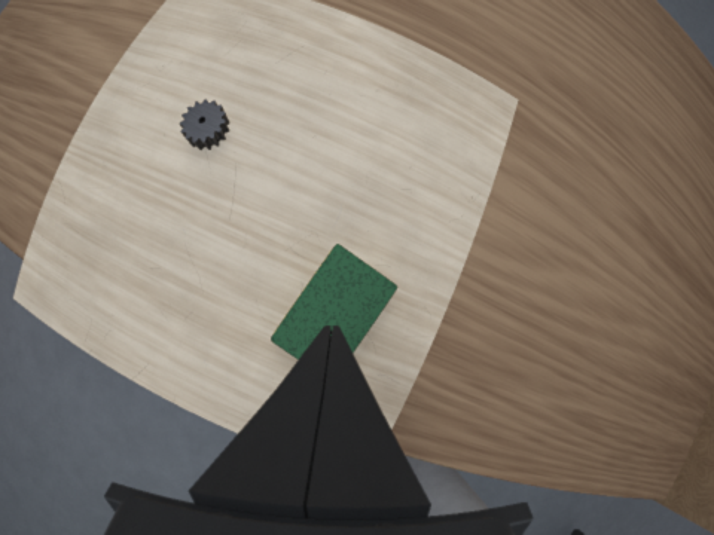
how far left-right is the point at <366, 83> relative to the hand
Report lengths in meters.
Right: 0.022 metres.
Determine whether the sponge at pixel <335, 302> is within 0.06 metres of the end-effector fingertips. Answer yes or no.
No.
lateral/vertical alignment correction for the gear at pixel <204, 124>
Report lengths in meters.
Left: 0.110 metres and up: 0.109 metres.
